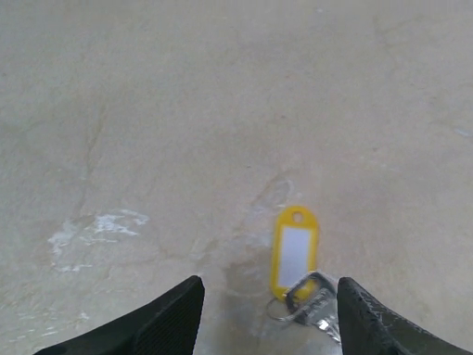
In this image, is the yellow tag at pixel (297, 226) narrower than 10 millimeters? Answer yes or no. no
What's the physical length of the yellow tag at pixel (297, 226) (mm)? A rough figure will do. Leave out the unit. 40
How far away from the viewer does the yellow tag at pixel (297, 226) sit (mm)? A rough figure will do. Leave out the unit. 185
